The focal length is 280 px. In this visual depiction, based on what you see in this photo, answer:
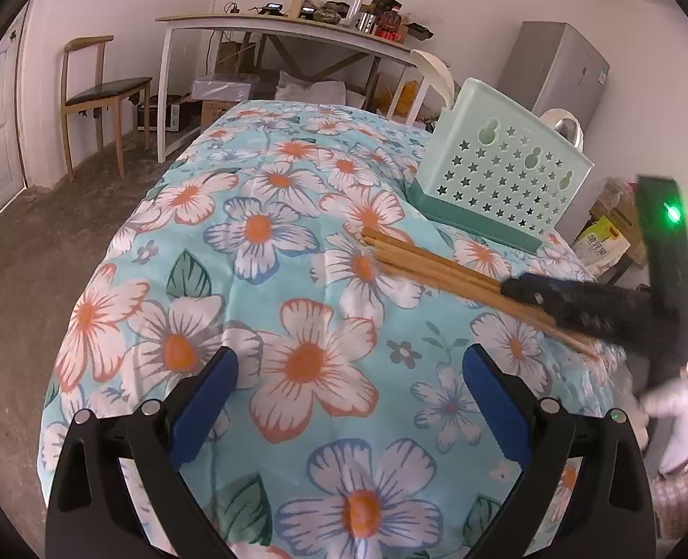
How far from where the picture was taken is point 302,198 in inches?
7.79

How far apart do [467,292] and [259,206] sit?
5.94 inches

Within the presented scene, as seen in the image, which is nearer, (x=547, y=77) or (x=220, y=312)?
(x=220, y=312)

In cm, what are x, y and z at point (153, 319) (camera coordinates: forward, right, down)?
(10.7, -8.7, 1.9)

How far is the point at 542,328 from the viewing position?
18.1 centimetres

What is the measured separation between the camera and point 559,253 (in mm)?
315

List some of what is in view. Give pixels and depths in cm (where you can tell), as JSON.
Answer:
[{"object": "long white table", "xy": [276, 25]}, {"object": "floral cloth", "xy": [303, 264], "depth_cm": 15.6}, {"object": "wooden chair", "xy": [102, 99]}, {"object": "grey fridge", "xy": [558, 71]}]

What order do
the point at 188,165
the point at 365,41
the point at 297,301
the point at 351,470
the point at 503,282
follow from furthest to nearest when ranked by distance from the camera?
the point at 365,41
the point at 188,165
the point at 503,282
the point at 297,301
the point at 351,470

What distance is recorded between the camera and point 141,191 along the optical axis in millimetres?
913

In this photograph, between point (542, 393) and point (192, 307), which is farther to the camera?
point (542, 393)

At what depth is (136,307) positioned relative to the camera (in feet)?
0.351

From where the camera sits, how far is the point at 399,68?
66.35 inches

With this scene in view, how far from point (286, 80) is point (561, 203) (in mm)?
1571

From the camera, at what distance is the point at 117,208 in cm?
80.6

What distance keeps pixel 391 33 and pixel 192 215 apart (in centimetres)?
152.3

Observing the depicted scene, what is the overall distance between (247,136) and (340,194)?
14.8 cm

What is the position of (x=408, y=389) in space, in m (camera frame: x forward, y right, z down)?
(0.122, 0.030, 0.052)

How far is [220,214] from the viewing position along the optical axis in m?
0.160
